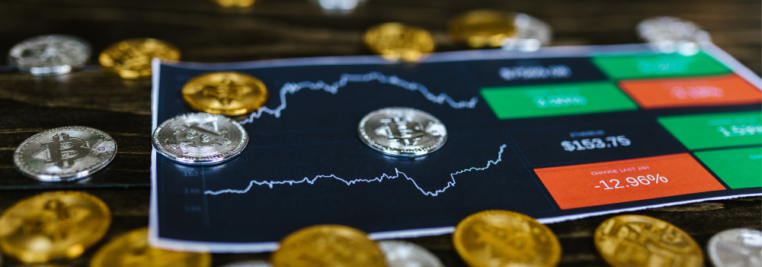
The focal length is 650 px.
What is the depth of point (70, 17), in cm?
36.1
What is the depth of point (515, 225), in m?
0.25
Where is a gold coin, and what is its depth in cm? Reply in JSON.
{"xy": [225, 93], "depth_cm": 30.0}
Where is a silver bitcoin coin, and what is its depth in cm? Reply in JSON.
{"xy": [65, 153], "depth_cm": 25.6}
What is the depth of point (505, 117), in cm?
31.1
